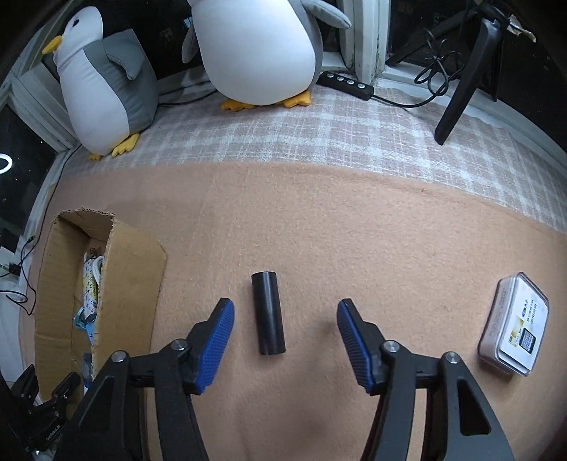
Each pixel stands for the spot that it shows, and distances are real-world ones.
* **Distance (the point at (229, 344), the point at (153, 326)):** 3 inches
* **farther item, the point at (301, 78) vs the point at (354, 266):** The point at (301, 78)
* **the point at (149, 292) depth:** 6 inches
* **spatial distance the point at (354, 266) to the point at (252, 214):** 3 inches
